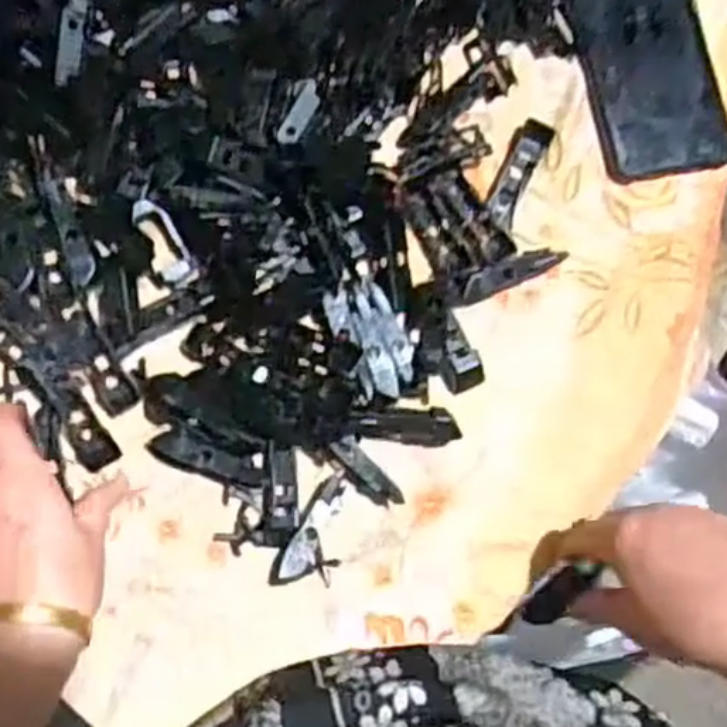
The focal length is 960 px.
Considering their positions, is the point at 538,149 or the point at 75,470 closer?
the point at 75,470

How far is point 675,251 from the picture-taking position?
55.9 centimetres

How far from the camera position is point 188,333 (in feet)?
1.69

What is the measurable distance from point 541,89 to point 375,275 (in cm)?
14.9

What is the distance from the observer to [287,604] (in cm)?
50.6

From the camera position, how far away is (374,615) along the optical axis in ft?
1.68

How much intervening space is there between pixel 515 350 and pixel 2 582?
0.30 meters

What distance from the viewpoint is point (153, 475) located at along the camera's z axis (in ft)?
1.67

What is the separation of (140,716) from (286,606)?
0.305 feet

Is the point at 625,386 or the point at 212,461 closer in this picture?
the point at 212,461

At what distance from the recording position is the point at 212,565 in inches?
19.95

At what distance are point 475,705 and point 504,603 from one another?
0.09m

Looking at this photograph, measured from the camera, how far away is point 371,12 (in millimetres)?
533

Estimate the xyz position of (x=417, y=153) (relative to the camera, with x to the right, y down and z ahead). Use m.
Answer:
(0.030, -0.118, 0.547)

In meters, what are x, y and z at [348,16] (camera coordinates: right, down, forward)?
(-0.008, -0.190, 0.532)

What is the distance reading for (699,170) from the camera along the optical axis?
0.56m

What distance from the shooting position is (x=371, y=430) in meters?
0.52

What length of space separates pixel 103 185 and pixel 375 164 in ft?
0.49

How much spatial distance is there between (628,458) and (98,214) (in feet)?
1.08

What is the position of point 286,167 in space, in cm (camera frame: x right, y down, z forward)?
(-4.2, -10.7, 52.6)
